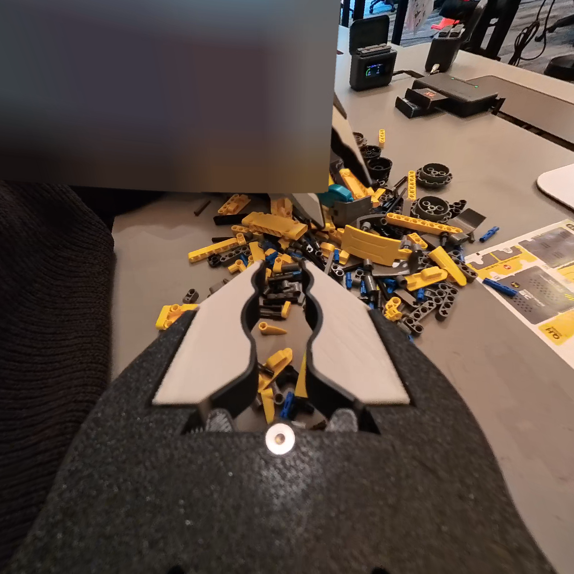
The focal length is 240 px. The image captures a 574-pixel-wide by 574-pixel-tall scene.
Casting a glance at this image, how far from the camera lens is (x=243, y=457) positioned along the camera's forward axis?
1.93 inches

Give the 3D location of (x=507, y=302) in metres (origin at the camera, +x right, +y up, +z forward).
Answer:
(0.180, -0.013, 0.197)

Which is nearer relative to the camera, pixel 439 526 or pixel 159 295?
pixel 439 526

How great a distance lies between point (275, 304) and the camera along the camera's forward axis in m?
0.216

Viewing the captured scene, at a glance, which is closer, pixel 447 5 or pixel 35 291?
pixel 35 291

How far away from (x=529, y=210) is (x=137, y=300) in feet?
1.354

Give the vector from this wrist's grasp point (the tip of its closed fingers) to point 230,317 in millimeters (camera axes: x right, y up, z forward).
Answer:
(-21, -26, -62)

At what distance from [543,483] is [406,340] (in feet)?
0.479

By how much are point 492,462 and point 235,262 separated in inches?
8.71

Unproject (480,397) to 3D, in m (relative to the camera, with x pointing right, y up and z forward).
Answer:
(0.129, -0.074, 0.161)

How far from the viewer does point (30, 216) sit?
0.196m

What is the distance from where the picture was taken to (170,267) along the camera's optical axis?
10.10 inches

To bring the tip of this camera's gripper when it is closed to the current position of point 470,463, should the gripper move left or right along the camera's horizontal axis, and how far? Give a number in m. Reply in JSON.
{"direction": "right", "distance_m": 0.040}

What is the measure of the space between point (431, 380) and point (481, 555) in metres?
0.036

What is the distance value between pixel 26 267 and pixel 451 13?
3153 mm

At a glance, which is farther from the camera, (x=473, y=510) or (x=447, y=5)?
(x=447, y=5)

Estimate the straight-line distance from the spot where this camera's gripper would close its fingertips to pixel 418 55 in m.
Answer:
0.751

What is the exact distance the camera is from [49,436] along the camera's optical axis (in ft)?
0.471

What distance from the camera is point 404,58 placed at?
567 millimetres

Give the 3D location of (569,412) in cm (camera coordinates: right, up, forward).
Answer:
(17.7, -7.8, 15.1)

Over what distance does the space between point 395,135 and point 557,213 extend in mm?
227

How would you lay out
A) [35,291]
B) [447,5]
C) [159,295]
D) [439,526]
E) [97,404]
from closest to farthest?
[439,526], [97,404], [35,291], [159,295], [447,5]

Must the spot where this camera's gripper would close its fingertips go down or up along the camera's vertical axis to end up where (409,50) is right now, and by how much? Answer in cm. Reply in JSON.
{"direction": "up", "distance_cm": 57.2}

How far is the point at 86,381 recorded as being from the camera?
16.9 centimetres

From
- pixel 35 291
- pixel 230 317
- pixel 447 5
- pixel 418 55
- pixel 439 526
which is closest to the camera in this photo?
pixel 439 526

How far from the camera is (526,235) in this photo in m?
0.234

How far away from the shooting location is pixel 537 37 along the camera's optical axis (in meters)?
2.480
